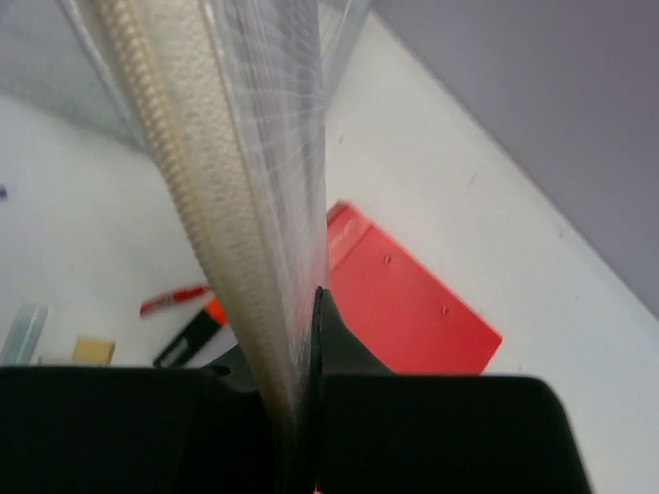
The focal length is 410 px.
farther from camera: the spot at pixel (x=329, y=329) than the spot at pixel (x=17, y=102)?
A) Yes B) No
B
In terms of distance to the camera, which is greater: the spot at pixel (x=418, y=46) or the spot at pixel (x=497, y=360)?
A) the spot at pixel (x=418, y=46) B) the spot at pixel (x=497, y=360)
A
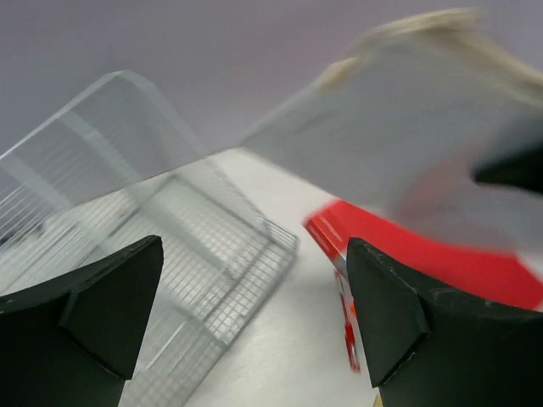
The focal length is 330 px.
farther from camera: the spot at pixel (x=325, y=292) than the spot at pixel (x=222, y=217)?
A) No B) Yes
A
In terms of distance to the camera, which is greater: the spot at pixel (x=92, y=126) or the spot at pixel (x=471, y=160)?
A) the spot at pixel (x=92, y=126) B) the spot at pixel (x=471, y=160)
A
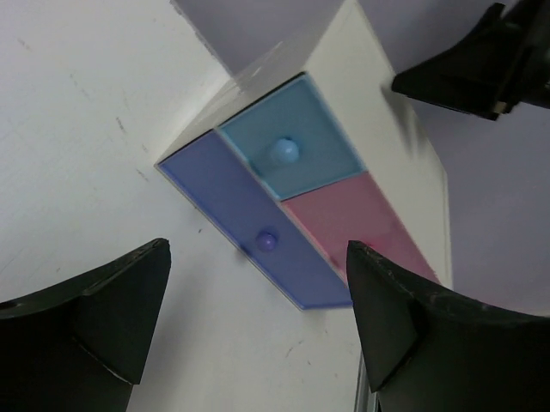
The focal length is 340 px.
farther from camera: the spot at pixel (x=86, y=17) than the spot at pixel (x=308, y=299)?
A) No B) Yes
A
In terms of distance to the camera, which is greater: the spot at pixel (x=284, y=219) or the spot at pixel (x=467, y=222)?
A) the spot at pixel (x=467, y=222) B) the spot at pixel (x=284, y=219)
A
